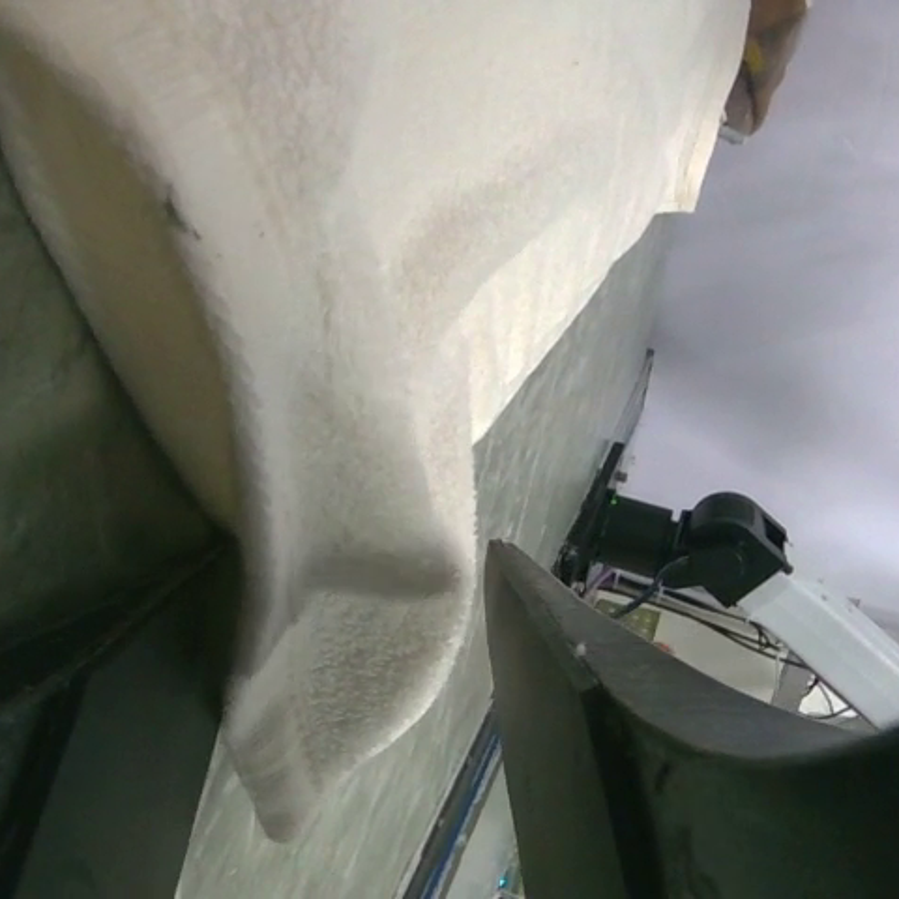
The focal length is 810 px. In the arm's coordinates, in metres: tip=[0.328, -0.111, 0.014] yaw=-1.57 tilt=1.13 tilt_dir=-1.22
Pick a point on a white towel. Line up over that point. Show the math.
White towel: pixel (414, 251)
Spot straight below the gripper: (265, 521)
Error right in the image ≈ 0.057 m
Error up in the image ≈ 0.036 m
Image right, in the arm's axes = (cos(yaw), sin(yaw)) = (cos(-1.57), sin(-1.57)) = (0.001, -1.000)
Image up, in the arm's axes = (-sin(yaw), cos(yaw)) = (1.000, 0.001)
Move = error right × image right + error up × image up = 0.057 × (0.001, -1.000) + 0.036 × (1.000, 0.001) = (0.036, -0.057) m
New position = tip + move = (0.328, -0.111) + (0.036, -0.057) = (0.364, -0.168) m
Length of the move = √(0.036² + (-0.057)²) = 0.067 m
Lined up already (within 0.02 m)? 0.067 ≥ 0.02, so no
